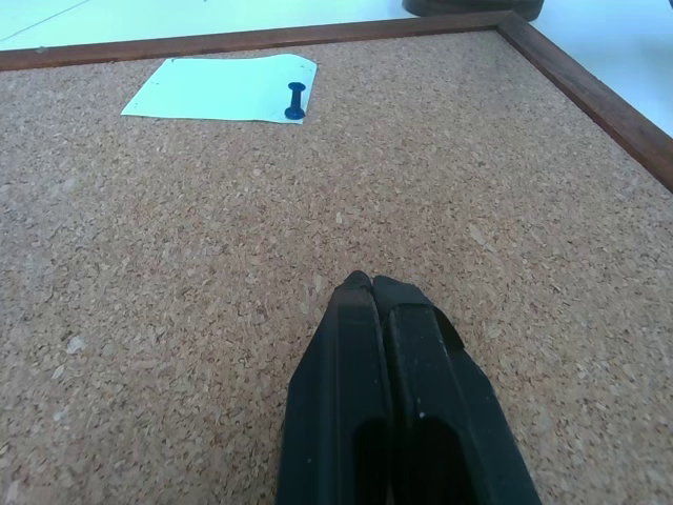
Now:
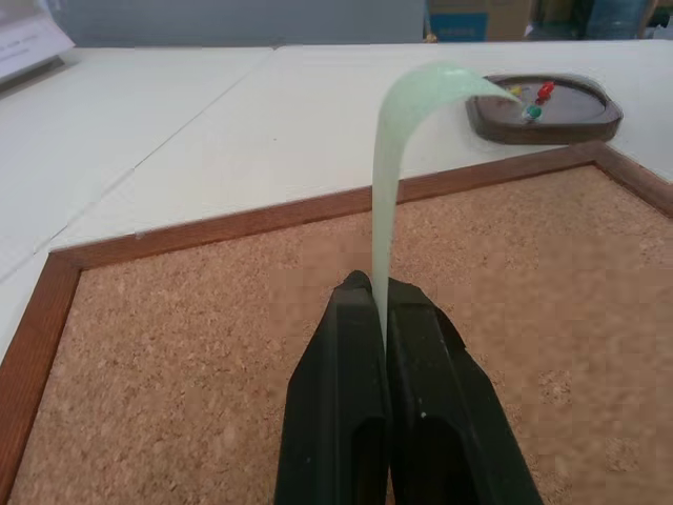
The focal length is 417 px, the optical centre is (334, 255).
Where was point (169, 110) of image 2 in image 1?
out of view
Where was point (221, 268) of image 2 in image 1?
[110, 79]
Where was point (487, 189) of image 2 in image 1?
[384, 40]
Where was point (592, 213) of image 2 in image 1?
[471, 63]
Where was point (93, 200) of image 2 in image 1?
[14, 30]
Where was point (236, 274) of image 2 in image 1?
[121, 83]
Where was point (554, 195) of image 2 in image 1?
[445, 48]
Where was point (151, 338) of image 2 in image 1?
[27, 121]
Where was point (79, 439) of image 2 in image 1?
out of view
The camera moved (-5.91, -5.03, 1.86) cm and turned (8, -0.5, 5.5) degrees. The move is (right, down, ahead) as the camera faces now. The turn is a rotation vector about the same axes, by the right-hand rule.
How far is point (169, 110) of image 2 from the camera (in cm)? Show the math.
In image 1: out of view, so can't triangulate
Depth ≈ 36.2 cm
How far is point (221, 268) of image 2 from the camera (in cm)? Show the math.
In image 1: (110, 79)
Lens distortion: small
Corrected for the turn = (110, 79) rotated by (-8, 0.5, -5.5) degrees = (112, 165)
Parallax in x = 112 − 221 = -109 px
Pixels from centre = 112 − 334 = -222 px
Depth = (focal length × move right − pixels from centre × move ahead) ÷ parallax = (417 × (-5.91) − (-222) × 1.86) ÷ (-109) = (-2464.47 − (-412.92)) ÷ (-109) = -2051.55 ÷ (-109) = 18.8 cm
